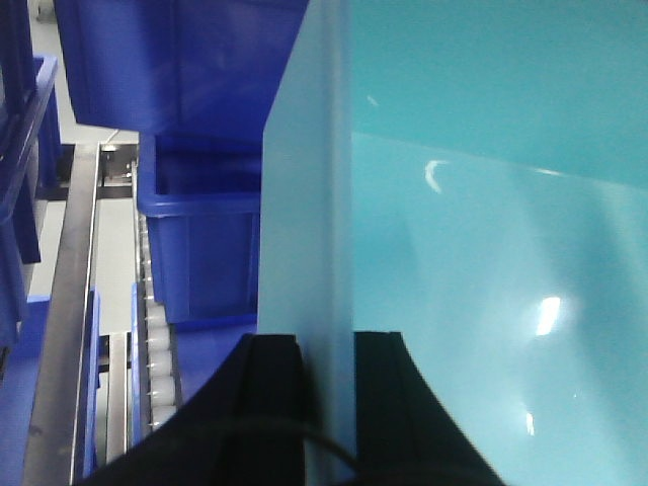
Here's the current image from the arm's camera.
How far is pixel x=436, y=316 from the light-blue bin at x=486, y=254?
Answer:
About 3.8 cm.
